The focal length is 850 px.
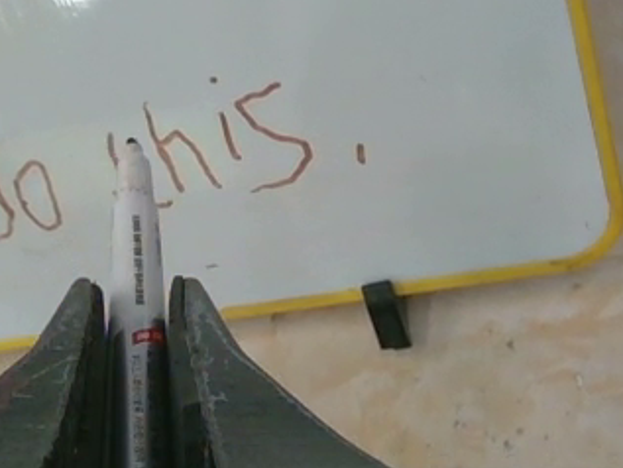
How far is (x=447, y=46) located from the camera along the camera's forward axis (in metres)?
0.336

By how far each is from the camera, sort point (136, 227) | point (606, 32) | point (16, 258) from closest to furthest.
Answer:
point (136, 227)
point (16, 258)
point (606, 32)

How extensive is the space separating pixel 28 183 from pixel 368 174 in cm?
16.3

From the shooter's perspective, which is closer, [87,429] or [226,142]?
[87,429]

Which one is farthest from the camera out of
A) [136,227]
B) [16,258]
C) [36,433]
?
[16,258]

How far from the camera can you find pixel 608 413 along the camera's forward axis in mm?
367

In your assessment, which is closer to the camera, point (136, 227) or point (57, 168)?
point (136, 227)

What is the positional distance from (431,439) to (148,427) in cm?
29.6

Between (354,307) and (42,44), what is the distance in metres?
0.192

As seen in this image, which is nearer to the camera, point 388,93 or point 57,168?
point 388,93

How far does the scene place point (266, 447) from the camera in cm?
8.1

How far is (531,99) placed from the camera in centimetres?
33.9

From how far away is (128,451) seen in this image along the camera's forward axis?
9.9 centimetres

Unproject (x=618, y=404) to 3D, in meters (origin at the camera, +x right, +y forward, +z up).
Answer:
(0.119, 0.367, -0.067)

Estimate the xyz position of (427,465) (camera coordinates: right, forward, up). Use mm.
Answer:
(47, 378, -97)

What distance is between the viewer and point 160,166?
381 millimetres

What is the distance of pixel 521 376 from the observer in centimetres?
38.4

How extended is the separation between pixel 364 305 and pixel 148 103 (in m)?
0.142

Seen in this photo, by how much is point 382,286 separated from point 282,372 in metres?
0.072

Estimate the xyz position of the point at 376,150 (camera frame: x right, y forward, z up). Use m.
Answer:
(0.025, 0.359, 0.035)

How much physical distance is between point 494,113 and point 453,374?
11.9 cm

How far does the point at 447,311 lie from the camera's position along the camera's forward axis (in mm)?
407

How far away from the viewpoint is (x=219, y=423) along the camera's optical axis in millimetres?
85
